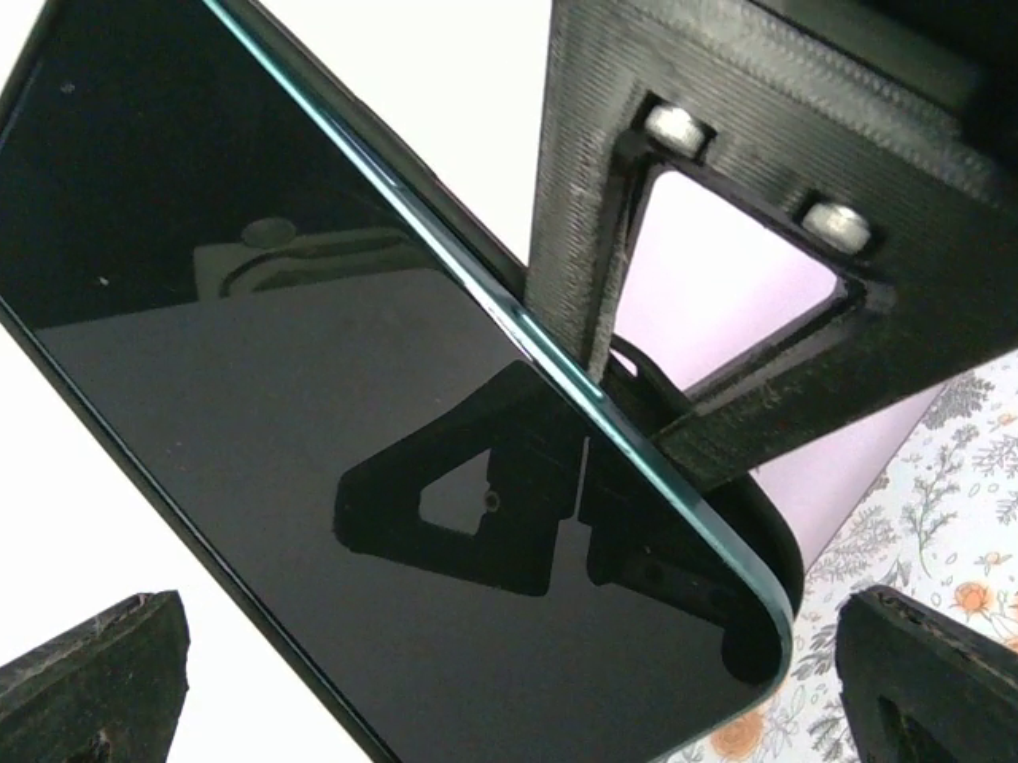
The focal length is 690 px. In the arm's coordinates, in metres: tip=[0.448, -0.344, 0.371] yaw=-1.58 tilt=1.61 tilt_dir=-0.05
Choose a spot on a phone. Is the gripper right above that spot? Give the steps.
Phone: at (248, 286)
Spot straight below the gripper: (616, 721)
Gap right in the picture ≈ -0.003 m
Gap up in the picture ≈ 0.030 m
Picture right, in the arm's axes = (cos(yaw), sin(yaw)) = (cos(-1.58), sin(-1.58)) = (-0.009, -1.000)
Picture up, in the arm's axes = (-sin(yaw), cos(yaw)) = (1.000, -0.009)
Move = gap right · picture right + gap up · picture up = -0.003 · (-0.009, -1.000) + 0.030 · (1.000, -0.009) = (0.030, 0.003) m
Goal = tip + move = (0.448, -0.344) + (0.030, 0.003) = (0.478, -0.341) m
Length of the move = √(0.030² + 0.003²) = 0.030 m
Lined up (within 0.02 m)? 0.030 ≥ 0.02, so no
